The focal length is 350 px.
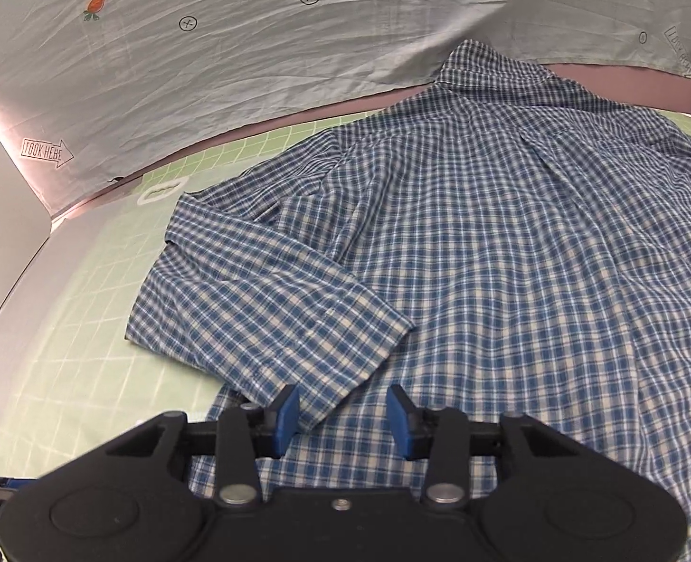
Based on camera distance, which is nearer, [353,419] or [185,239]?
[353,419]

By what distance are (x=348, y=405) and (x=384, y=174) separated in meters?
0.20

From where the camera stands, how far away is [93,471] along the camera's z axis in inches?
1.96

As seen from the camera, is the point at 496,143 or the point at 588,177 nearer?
the point at 588,177

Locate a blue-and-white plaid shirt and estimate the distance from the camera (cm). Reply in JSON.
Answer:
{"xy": [504, 260], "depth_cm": 21.3}

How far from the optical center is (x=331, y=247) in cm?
24.9

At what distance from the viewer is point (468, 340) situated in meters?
0.18

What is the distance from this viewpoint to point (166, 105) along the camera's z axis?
0.50 m

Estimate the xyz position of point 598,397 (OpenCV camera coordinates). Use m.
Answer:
(0.116, 0.051, 0.127)

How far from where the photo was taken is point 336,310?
0.662ft

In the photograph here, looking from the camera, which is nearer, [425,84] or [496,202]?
[496,202]

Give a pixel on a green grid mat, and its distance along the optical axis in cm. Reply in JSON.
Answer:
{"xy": [76, 331], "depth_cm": 29.5}

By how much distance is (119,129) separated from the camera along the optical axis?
1.703ft

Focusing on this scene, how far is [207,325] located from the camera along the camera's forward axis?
0.20m

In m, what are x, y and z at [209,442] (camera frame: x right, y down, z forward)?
(-0.036, 0.042, 0.083)

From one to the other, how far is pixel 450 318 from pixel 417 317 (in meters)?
0.02

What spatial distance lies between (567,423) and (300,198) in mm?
235

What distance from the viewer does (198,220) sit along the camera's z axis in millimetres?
301

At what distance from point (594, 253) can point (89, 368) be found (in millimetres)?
397
